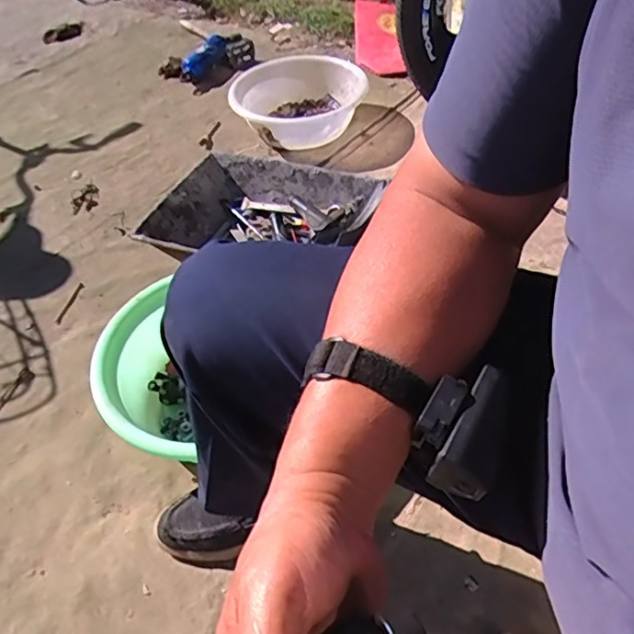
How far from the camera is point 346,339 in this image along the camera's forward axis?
320 millimetres

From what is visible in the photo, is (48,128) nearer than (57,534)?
No

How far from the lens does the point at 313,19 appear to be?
170.6cm

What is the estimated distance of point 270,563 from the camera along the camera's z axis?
0.233m

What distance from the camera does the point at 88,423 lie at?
0.931 metres

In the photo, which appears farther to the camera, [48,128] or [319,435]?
[48,128]

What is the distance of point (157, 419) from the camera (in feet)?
3.028

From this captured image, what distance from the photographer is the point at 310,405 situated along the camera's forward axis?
0.312 metres

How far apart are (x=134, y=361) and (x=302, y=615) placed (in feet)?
2.415

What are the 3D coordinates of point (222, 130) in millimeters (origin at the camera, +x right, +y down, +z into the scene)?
(-241, -479, 1454)

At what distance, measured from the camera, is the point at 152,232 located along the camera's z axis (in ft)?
3.518

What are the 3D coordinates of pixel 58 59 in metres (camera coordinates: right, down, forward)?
(-0.737, -0.735, 1.618)

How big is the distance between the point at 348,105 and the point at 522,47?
3.700 ft

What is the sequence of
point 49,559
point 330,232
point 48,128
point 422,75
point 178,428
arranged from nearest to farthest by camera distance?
point 49,559
point 178,428
point 330,232
point 422,75
point 48,128

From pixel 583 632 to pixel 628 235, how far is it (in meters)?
0.195

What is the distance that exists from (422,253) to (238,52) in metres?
1.440

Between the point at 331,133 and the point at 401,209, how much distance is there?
3.519ft

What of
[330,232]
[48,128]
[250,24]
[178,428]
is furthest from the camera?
[250,24]

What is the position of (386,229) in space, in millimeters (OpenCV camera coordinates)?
(41, -52, 339)

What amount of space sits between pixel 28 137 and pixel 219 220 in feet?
2.196

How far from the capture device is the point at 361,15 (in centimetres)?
158.5

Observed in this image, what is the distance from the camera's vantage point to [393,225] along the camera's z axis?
0.336 m

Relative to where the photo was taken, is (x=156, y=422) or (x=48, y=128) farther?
(x=48, y=128)
